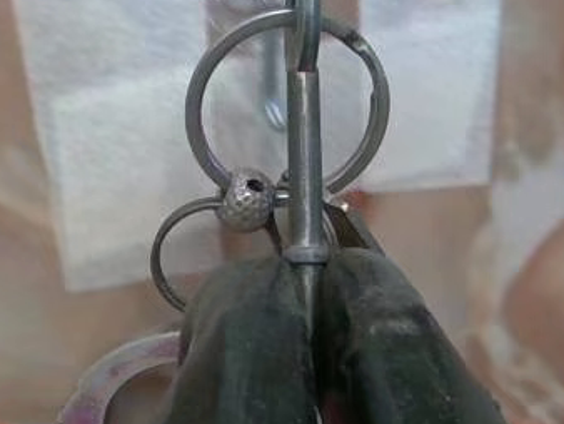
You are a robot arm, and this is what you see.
Kindly provide the distance between the point at <424, 102> and the point at <0, 302>.
1) 6.7 cm
2) 4.4 cm
3) 10.1 cm
Answer:
3) 10.1 cm
Give me the direct distance from the point at <32, 374> to the point at <381, 384>.
1) 5.0 cm
2) 15.3 cm
3) 10.5 cm
4) 7.3 cm
Answer:
3) 10.5 cm
Identify whichever of the point at <381, 384> and the point at <412, 249> lies farther from the camera.
1) the point at <412, 249>
2) the point at <381, 384>
Answer:
1) the point at <412, 249>
Let me know the depth of the point at <0, 302>.
1) 7.9 cm
2) 13.6 cm
Answer:
2) 13.6 cm
Work out how far the point at <97, 231> is from the camera's viewpoint.
1) 13.7 cm
2) 8.4 cm
Answer:
1) 13.7 cm
Does the point at <32, 374> lie beyond 6.7 cm of the camera?
1) No
2) Yes
Answer:
2) Yes
